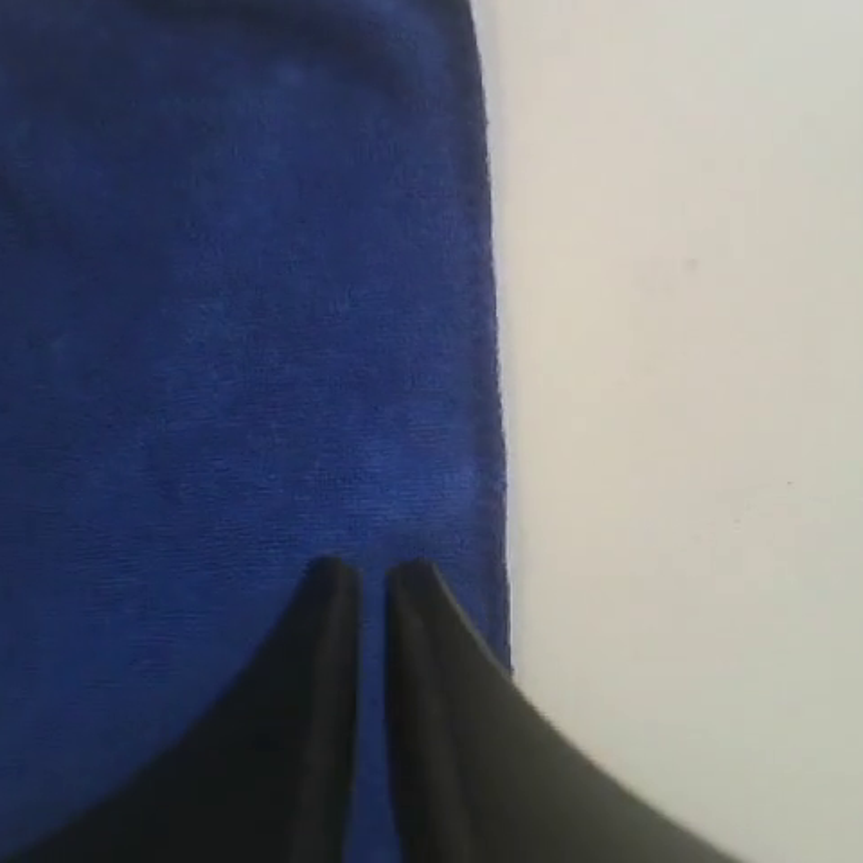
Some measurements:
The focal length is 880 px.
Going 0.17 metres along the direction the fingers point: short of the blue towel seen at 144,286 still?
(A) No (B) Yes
A
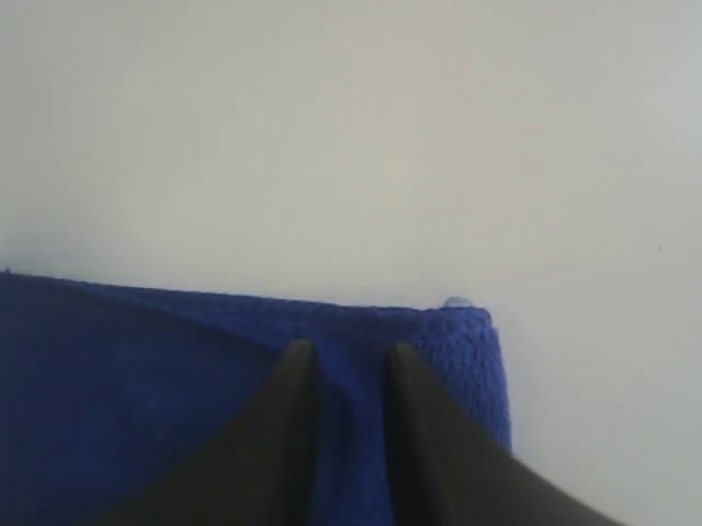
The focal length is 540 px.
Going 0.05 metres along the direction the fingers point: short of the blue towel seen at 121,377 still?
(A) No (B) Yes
A
